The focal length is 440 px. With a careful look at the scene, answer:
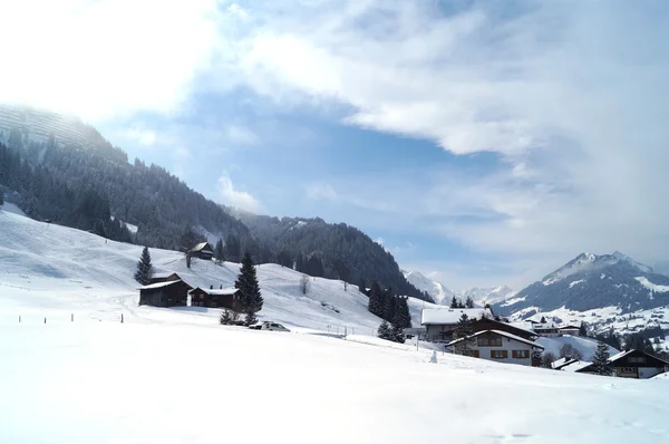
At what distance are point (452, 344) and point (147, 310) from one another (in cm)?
4390

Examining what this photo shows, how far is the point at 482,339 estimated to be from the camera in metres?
64.0

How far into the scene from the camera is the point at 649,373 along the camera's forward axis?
222 feet

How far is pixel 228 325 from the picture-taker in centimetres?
4866

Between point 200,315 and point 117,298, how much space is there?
15762 millimetres

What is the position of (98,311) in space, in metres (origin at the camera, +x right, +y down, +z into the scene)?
(-26.38, 10.04, 48.88)

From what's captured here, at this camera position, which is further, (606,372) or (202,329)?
(606,372)

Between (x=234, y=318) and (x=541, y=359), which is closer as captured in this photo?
(x=234, y=318)

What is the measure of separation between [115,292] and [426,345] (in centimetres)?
5469

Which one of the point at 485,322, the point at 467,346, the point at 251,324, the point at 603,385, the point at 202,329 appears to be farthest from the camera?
the point at 485,322

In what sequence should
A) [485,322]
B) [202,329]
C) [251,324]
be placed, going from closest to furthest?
[202,329]
[251,324]
[485,322]

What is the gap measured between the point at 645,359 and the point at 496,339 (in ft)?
84.4

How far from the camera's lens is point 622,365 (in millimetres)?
69688

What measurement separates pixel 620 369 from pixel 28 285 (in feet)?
308

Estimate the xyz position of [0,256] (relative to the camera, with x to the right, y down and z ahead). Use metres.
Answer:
(-60.66, 6.18, 79.38)

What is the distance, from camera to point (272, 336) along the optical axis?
1156 inches

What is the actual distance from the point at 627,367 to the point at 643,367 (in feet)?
7.30

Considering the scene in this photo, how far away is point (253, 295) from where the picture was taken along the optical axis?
243ft

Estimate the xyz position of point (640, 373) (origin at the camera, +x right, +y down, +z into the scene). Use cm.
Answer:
(4780, 2360, 6825)

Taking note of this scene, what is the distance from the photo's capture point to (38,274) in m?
76.9

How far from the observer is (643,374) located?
223ft

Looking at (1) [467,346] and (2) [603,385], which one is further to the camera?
(1) [467,346]

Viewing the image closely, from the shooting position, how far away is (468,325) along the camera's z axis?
7531 centimetres
